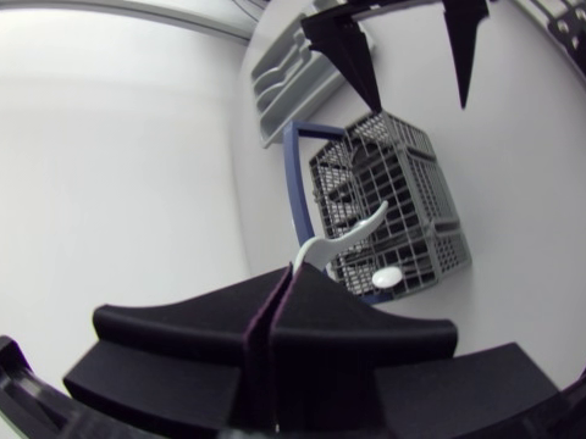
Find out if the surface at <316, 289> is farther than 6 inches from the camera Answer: No.
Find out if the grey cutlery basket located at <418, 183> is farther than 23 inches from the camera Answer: No.
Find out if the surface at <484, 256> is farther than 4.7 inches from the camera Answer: Yes.
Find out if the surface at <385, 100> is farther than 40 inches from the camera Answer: No.
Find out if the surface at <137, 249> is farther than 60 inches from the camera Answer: No.
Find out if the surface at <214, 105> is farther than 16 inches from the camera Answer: Yes.
